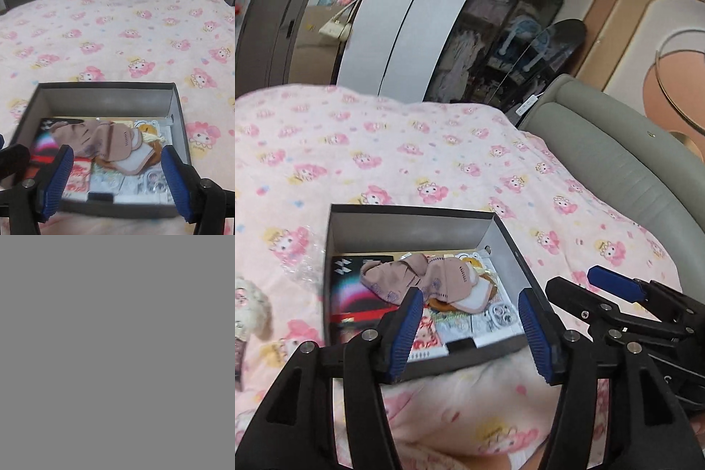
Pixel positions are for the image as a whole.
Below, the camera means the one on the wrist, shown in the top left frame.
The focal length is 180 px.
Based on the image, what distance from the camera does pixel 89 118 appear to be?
0.398 metres

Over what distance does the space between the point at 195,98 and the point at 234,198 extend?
396 millimetres

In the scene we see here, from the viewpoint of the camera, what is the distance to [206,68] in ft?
1.614

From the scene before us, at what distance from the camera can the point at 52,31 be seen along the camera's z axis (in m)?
0.695

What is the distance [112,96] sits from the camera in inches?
14.77

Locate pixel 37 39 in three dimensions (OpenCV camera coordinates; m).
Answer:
(-0.354, -0.335, 0.670)

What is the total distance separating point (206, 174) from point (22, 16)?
3.757 feet

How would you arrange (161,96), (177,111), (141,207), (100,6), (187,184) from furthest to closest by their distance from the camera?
(100,6), (161,96), (177,111), (141,207), (187,184)

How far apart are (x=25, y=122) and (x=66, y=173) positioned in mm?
263

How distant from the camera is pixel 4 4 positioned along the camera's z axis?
6.187 ft

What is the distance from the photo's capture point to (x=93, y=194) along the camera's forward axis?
270 mm

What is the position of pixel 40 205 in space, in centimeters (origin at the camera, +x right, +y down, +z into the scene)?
(-3.3, 4.0, 6.7)

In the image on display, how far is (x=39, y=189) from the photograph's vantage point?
0.074 meters

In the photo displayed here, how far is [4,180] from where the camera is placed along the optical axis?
9.59 inches

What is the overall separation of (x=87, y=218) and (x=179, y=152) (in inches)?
7.68

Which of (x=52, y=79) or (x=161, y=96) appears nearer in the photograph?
(x=161, y=96)

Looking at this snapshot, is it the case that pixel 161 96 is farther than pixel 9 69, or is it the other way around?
pixel 9 69

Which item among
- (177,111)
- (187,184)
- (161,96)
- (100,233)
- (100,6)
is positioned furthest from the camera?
(100,6)

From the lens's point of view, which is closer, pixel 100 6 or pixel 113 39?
pixel 113 39

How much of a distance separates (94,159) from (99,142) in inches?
1.33

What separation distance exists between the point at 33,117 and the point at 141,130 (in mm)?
223

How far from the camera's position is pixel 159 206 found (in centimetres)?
20.4

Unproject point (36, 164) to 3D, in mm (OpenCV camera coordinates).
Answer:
(-153, 91, 307)
